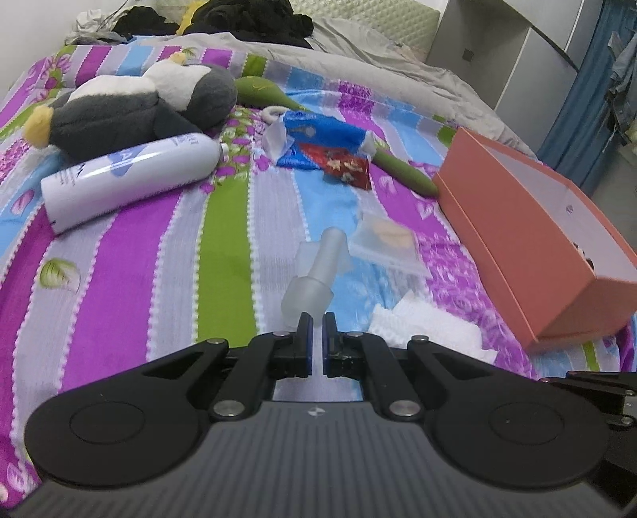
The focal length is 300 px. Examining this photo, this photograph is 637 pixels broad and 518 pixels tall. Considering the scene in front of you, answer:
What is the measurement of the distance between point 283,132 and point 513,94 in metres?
2.049

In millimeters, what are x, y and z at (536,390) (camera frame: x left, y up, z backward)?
(-57, -36, -55)

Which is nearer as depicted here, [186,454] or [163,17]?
[186,454]

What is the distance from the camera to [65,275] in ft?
0.603

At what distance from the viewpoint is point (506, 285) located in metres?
0.274

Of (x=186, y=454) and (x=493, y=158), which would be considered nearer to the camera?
(x=186, y=454)

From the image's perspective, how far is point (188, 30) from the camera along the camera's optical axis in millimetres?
752

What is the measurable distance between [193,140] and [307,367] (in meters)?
0.299

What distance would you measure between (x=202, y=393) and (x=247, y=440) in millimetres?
27

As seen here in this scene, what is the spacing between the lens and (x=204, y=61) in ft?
1.689

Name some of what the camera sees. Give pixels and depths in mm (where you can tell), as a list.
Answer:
- clear pouch (388, 242)
- red wrapper (345, 165): 380 mm
- striped bedspread (131, 254): 224 mm
- green plush stem (402, 169): 433 mm
- white bottle (131, 179): 251 mm
- blue packet (321, 137): 416 mm

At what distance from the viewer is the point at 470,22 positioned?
4.908 feet

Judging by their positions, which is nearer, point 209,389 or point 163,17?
point 209,389

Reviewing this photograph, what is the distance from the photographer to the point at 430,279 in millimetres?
291

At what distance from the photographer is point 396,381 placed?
0.232 feet

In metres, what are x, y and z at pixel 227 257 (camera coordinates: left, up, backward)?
(0.078, -0.006, -0.252)

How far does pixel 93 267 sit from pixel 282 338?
0.674 ft

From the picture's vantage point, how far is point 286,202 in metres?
0.329
